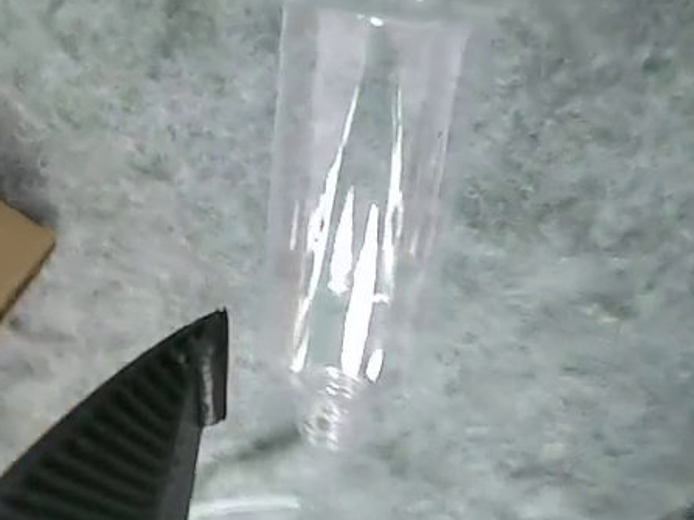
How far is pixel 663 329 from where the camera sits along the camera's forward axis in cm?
20.5

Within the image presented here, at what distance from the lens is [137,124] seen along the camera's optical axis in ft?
0.56

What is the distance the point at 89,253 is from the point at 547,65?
5.03 inches

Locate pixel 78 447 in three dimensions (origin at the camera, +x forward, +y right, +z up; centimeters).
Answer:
(9.4, -3.6, -2.5)

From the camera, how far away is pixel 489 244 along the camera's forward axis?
191mm

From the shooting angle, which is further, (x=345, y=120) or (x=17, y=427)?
(x=17, y=427)

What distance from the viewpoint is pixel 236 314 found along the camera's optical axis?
0.20 m

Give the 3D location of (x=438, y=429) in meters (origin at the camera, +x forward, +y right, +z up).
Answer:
(0.216, 0.027, -0.051)

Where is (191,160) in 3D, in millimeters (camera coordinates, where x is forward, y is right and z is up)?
(177, -40, 26)

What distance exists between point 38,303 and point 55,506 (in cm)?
12.2

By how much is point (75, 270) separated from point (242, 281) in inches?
1.82

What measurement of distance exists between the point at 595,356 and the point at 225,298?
0.11 meters

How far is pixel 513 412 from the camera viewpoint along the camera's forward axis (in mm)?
215

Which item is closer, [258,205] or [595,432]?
[258,205]

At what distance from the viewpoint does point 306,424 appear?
213 mm

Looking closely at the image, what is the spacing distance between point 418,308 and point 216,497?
9.1 centimetres

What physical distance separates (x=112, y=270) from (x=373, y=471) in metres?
0.10

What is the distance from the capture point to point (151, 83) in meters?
0.17

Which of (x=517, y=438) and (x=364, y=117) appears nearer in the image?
(x=364, y=117)

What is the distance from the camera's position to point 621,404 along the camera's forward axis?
21.6 centimetres

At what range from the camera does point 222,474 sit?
0.22 metres
